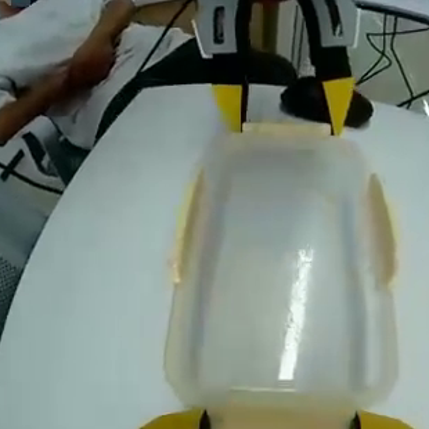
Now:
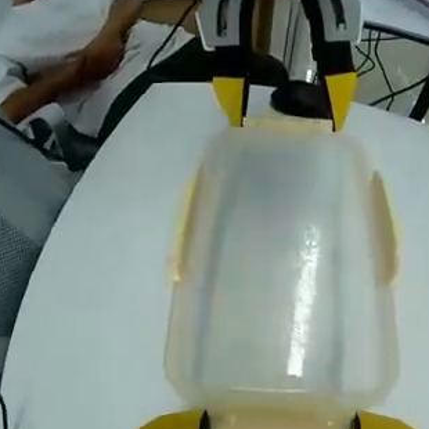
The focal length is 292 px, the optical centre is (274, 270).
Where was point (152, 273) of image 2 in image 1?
[131, 343]
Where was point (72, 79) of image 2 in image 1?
[60, 89]
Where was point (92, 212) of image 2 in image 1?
[60, 255]
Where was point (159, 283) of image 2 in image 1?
[140, 357]
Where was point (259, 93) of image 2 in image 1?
[265, 94]
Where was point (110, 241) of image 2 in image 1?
[80, 296]
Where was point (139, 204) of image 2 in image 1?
[114, 245]
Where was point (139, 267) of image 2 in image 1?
[114, 335]
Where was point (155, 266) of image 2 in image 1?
[134, 334]
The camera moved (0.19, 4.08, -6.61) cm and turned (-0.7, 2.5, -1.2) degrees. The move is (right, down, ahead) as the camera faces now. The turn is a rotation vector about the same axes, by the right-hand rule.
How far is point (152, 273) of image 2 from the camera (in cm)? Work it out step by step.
Same point in image 1: (131, 343)
Lens distortion: too large to triangulate
Depth ≈ 23.0 cm
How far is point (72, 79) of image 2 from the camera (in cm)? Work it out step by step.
Same point in image 1: (60, 89)
Lens distortion: too large to triangulate
Depth ≈ 48.4 cm
